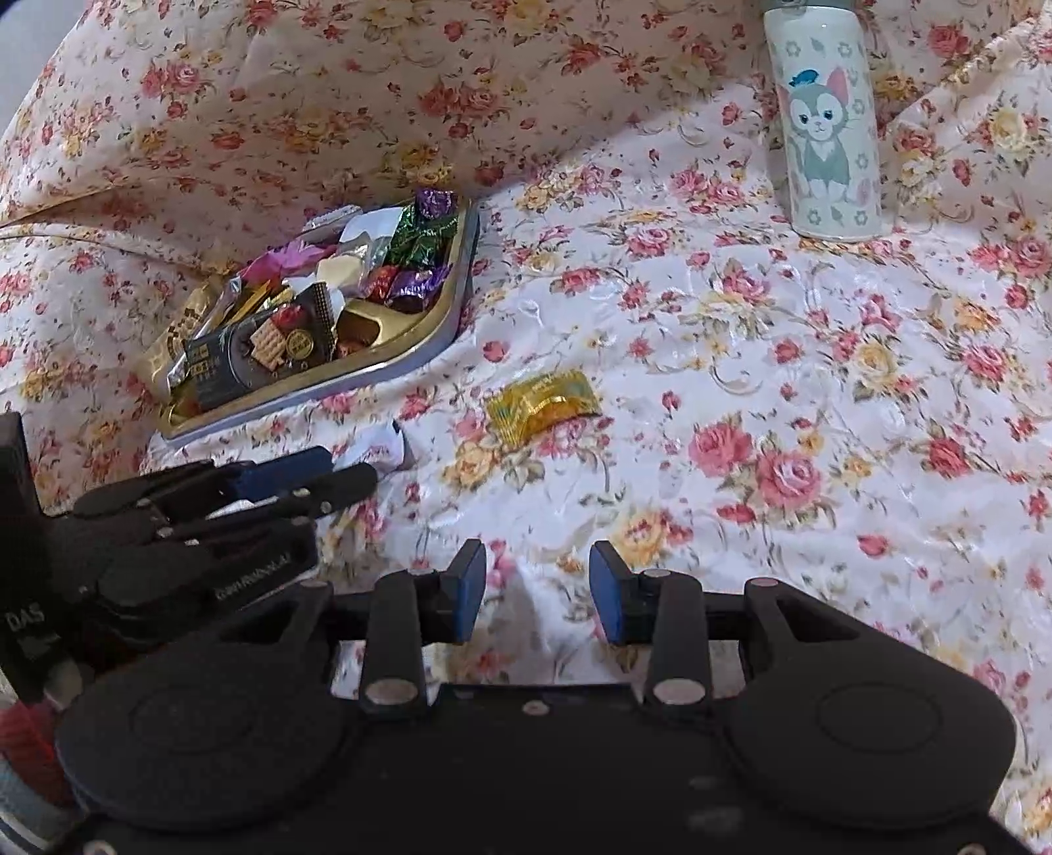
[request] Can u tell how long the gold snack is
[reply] 0.055 m, roughly.
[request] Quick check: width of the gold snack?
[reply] Around 0.028 m, I'd say.
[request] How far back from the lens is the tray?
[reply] Roughly 0.299 m from the viewpoint.
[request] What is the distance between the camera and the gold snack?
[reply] Depth: 0.235 m.
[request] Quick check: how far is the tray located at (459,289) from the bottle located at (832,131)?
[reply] approx 0.255 m
